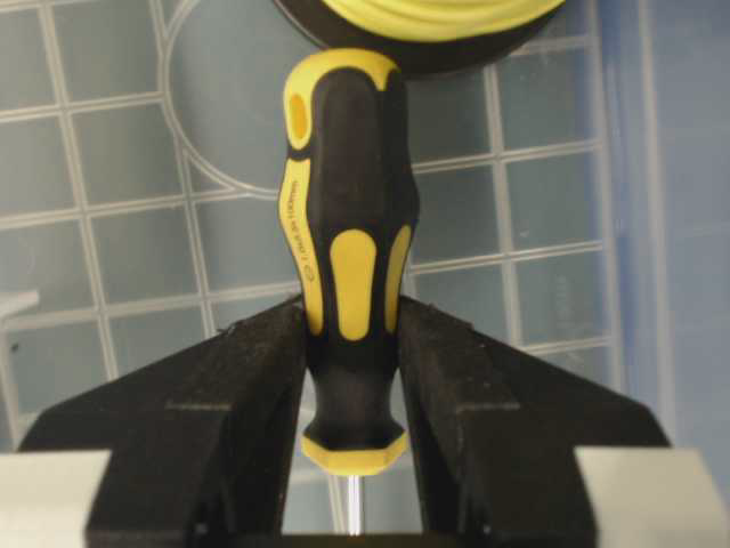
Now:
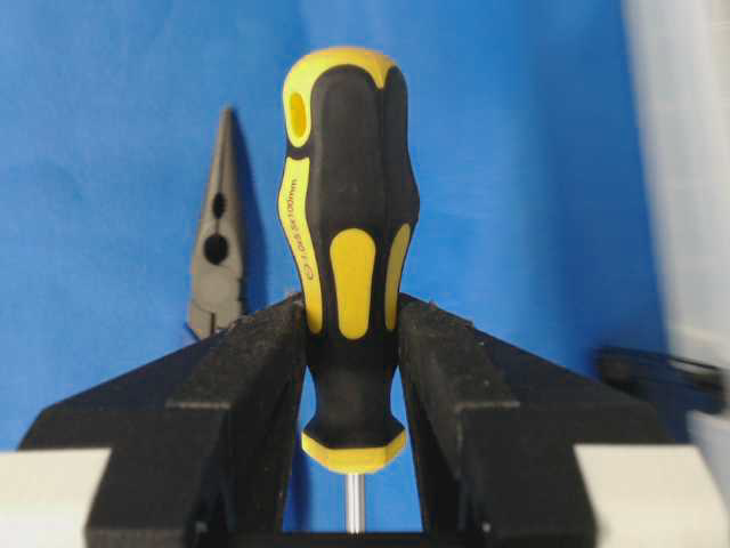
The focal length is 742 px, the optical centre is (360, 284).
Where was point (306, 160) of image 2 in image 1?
moved
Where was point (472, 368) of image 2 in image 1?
on the gripper
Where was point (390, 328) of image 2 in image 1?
moved
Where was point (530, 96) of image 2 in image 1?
out of view
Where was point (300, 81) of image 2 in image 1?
moved
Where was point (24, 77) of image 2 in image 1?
out of view
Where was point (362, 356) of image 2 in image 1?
moved
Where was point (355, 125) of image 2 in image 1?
moved
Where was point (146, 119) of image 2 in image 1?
out of view
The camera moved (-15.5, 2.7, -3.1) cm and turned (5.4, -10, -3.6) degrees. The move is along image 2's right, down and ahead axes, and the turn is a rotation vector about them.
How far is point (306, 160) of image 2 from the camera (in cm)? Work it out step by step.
In image 1: it moved, so can't triangulate
Depth ≈ 12.4 cm
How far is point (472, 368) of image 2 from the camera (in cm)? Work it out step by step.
In image 1: it moves with the camera, so can't triangulate
Depth ≈ 10.5 cm
